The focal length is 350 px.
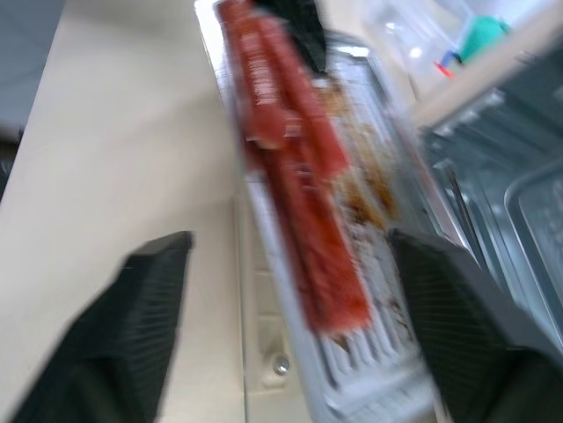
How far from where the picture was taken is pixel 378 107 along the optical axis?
0.728 ft

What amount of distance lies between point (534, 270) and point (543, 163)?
0.103 m

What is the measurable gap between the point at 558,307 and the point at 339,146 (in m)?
0.301

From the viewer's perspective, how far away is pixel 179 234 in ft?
0.321

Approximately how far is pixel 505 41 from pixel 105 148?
0.922ft

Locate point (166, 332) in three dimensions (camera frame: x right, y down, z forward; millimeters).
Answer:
(-25, 27, 77)

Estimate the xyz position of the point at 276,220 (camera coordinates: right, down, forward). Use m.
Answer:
(0.000, 0.004, 0.142)

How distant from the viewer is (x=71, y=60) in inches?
9.26

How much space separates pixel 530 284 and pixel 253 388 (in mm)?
294

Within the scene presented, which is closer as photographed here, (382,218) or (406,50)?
(382,218)

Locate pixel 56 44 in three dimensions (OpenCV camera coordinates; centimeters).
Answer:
(-15.0, -11.4, 23.3)

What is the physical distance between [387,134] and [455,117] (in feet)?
0.348

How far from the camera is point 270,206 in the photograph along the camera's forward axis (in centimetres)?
14.3

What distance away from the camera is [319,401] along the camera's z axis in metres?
0.120

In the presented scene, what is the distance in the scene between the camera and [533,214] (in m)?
0.341

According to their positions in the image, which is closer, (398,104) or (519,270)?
(398,104)

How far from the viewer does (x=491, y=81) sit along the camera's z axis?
0.250m

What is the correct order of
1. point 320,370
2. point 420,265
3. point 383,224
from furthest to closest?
1. point 383,224
2. point 320,370
3. point 420,265

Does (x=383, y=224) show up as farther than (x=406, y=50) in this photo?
No

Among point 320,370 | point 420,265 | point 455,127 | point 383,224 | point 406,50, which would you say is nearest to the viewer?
point 420,265

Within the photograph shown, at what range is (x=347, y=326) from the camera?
0.131 meters

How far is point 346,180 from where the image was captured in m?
0.179

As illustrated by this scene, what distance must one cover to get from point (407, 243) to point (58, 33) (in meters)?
0.270
